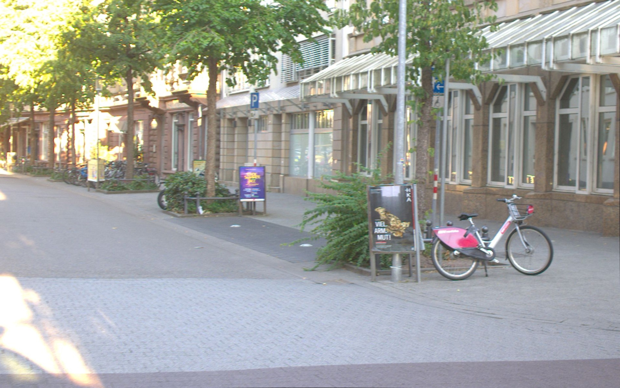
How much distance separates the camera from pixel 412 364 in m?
8.46

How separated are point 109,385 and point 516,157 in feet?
58.2

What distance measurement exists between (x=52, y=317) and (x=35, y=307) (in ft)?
2.49

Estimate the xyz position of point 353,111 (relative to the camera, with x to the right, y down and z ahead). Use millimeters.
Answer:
(1407, -2403, 33934)

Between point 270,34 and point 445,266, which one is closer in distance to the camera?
point 445,266

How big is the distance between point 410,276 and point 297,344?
5.53 metres

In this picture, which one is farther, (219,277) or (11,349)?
(219,277)

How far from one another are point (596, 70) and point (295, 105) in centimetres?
2174

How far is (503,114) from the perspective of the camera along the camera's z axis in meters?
25.0

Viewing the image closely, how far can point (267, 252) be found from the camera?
18692 mm

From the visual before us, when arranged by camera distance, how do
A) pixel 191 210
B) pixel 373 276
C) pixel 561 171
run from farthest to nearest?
pixel 191 210, pixel 561 171, pixel 373 276

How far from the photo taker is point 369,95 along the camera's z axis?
30.4 meters

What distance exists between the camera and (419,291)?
13.5 metres

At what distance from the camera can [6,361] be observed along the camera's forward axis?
26.8 ft

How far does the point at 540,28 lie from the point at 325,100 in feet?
40.5

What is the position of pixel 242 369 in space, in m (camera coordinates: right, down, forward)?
(-0.48, 1.30, 8.07)

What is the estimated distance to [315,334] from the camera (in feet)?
31.7

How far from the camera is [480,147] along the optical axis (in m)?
26.0

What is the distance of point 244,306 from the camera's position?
11.8 metres

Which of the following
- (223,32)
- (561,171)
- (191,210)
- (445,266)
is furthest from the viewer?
(191,210)

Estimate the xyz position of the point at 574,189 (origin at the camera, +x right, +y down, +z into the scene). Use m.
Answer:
(5.31, -0.01, 22.00)

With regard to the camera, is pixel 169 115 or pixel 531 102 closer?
pixel 531 102

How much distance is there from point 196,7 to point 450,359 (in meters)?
19.6
